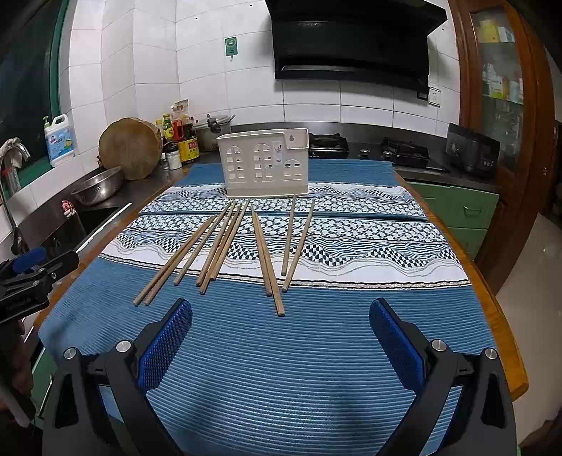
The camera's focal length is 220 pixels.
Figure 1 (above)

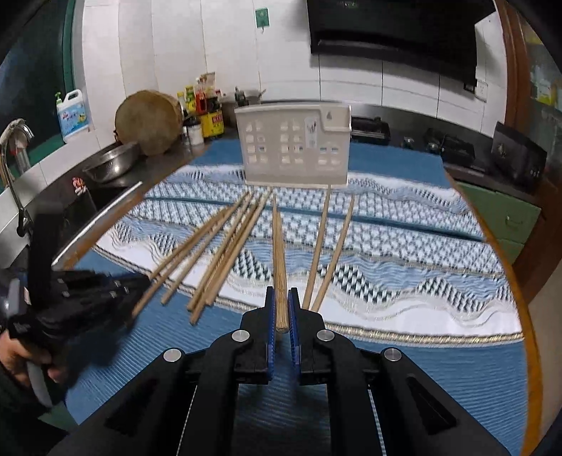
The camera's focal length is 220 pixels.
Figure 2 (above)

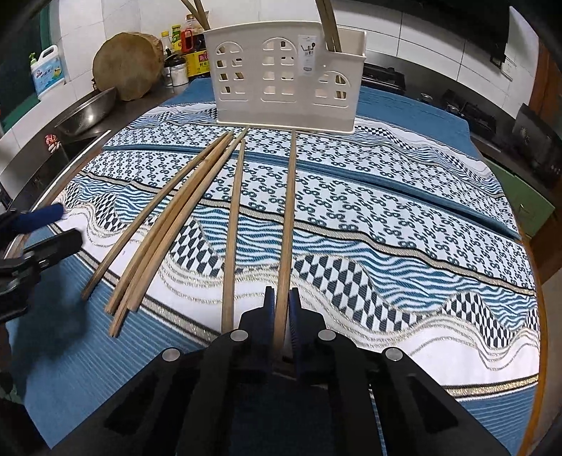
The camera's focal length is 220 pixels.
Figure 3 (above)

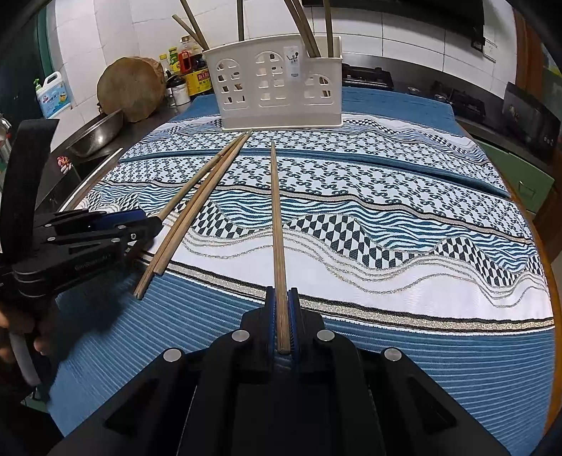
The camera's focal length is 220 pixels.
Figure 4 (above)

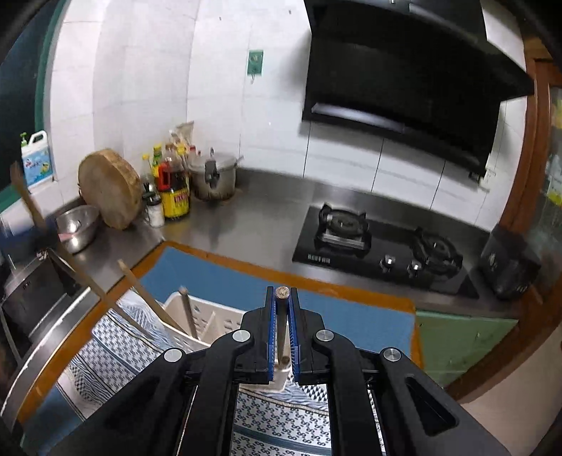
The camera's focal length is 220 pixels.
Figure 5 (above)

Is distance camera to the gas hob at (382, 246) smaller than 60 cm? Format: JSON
{"answer": false}
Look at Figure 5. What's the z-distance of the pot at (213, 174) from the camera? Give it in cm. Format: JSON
{"answer_cm": 77.8}
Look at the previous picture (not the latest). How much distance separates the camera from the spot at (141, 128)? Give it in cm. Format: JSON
{"answer_cm": 58.2}
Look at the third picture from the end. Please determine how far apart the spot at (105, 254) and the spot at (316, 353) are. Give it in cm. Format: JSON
{"answer_cm": 19.2}
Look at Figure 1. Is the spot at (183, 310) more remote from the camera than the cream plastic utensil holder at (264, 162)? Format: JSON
{"answer": false}
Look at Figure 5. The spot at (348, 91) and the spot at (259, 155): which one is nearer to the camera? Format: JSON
{"answer": "spot at (348, 91)"}
